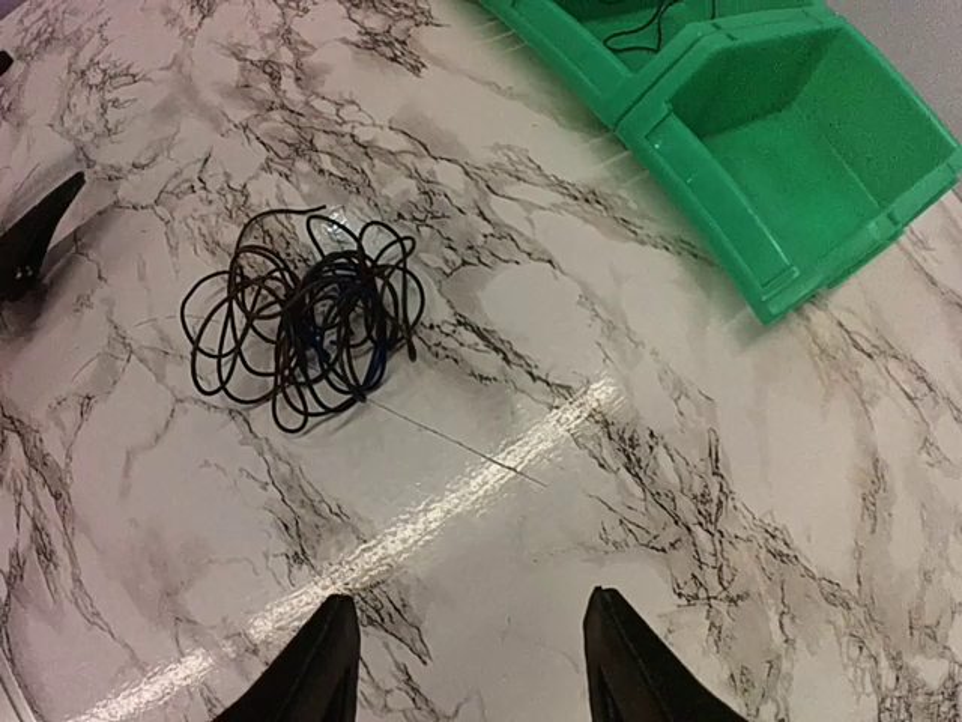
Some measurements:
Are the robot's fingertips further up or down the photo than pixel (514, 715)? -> Up.
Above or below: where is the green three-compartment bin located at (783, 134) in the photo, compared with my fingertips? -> Above.
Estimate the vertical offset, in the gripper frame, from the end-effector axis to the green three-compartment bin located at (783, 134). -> Up: 98 millimetres.
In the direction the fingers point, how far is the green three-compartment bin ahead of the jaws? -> 244 millimetres.
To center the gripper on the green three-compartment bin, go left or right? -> Right.
